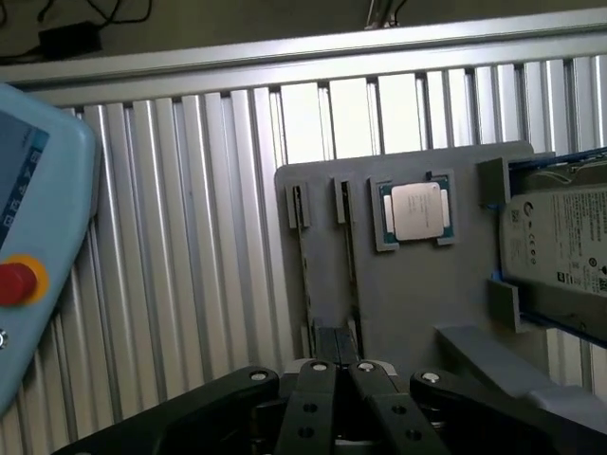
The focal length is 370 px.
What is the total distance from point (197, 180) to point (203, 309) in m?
0.107

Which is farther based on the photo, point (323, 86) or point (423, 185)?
point (323, 86)

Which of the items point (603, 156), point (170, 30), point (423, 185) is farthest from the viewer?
point (170, 30)

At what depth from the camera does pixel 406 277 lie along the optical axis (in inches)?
11.83

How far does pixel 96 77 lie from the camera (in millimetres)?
306

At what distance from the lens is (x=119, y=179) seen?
0.307 m

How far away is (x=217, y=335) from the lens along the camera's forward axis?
0.311m

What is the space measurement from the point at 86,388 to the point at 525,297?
14.06 inches

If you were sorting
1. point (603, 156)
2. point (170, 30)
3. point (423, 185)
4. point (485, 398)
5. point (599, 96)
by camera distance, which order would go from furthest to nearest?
point (170, 30)
point (599, 96)
point (423, 185)
point (603, 156)
point (485, 398)

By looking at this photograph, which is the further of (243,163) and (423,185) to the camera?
(243,163)

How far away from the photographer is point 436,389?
0.096 meters

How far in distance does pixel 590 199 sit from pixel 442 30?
0.596ft

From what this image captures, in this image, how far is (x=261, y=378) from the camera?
101mm

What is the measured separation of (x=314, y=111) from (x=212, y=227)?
12.7 cm

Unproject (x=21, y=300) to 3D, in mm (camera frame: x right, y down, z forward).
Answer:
(-201, 49, 263)

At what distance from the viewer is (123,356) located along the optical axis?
1.022 feet

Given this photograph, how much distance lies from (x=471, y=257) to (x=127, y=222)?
283 mm

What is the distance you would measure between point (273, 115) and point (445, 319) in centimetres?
21.8

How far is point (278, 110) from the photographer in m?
0.308

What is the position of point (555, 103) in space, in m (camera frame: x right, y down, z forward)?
(0.207, -0.105, 0.303)

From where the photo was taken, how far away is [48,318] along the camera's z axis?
28.5cm

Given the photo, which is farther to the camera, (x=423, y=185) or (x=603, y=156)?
(x=423, y=185)

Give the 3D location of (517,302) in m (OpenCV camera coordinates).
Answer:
(0.153, 0.050, 0.263)
